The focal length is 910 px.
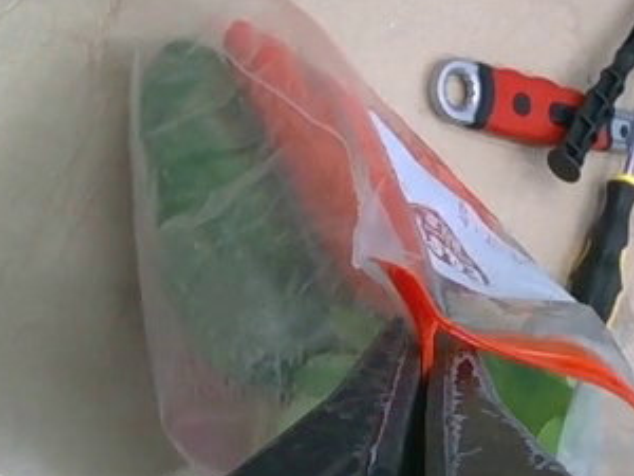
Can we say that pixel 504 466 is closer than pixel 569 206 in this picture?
Yes

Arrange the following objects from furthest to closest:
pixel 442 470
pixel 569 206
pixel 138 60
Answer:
pixel 569 206 → pixel 138 60 → pixel 442 470

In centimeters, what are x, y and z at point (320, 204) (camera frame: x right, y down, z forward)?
(0.1, -0.8, 20.4)

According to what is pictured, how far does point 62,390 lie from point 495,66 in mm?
263

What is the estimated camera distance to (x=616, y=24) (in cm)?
53.1

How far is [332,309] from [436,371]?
0.08 metres

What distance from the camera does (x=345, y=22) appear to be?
418mm

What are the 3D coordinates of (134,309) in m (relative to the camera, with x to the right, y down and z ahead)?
(-0.068, 0.027, 0.371)

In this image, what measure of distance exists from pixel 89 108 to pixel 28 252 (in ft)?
0.19

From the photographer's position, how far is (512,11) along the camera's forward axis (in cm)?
47.9

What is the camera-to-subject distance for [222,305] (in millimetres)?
241

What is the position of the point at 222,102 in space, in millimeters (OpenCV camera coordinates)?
(-25, -38, 260)

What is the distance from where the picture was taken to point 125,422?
37.3 cm

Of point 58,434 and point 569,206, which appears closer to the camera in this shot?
point 58,434

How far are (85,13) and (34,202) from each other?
0.07 meters

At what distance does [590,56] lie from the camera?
0.52 m

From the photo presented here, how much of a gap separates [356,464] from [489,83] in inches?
15.35

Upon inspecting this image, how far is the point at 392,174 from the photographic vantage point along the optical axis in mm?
175

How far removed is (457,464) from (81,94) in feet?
0.97

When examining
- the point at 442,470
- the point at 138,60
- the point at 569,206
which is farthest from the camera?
the point at 569,206

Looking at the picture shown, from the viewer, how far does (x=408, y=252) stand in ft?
0.51

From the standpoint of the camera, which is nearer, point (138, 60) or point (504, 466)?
point (504, 466)

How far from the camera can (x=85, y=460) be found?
0.36m
